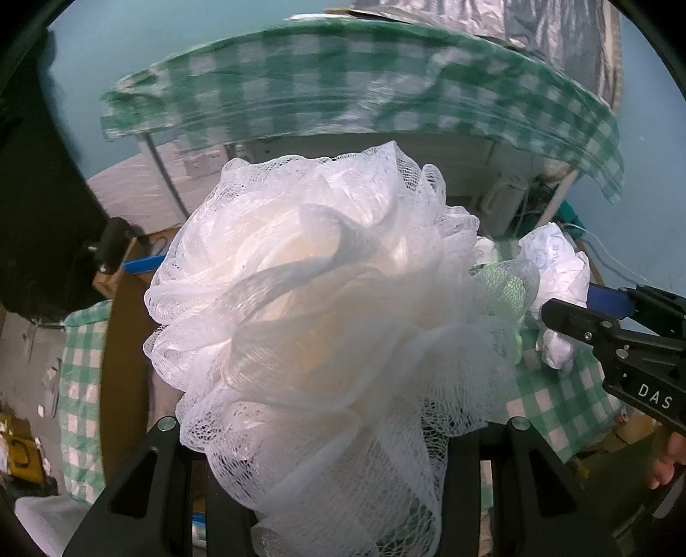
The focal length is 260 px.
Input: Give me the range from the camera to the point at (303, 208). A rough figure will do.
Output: Approx. 3 inches.
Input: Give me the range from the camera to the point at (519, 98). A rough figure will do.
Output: Approx. 11 inches.
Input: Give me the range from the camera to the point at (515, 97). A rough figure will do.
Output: Approx. 11 inches.
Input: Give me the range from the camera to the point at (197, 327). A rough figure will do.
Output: Approx. 3 inches.
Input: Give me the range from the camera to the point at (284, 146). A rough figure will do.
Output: Approx. 28 inches.
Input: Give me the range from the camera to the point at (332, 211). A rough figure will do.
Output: Approx. 3 inches.
